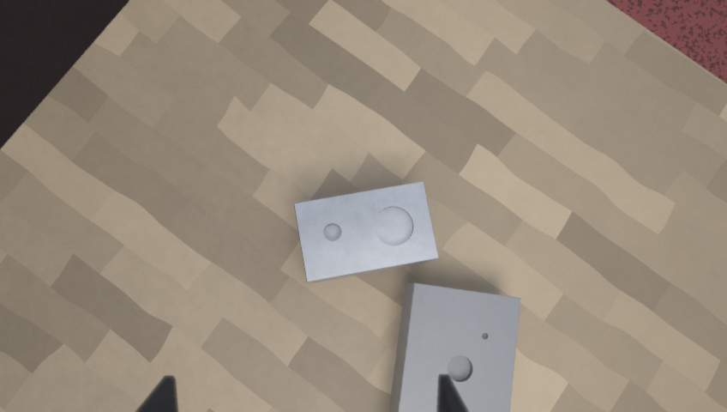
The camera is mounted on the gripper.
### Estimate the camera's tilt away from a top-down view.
9°

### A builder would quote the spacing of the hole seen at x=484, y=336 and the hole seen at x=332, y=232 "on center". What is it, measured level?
150 millimetres

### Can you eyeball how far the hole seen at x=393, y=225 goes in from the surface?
6 millimetres

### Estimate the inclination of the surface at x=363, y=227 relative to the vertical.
90°

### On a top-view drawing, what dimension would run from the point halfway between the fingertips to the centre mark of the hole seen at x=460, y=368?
116 millimetres

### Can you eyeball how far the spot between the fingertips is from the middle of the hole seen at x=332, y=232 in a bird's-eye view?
74 millimetres

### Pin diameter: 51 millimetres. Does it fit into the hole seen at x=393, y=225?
No

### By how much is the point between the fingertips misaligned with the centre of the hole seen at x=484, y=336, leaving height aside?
132 millimetres

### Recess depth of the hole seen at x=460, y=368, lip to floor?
9 millimetres

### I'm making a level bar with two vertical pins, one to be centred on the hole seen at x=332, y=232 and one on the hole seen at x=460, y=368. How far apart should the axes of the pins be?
150 millimetres

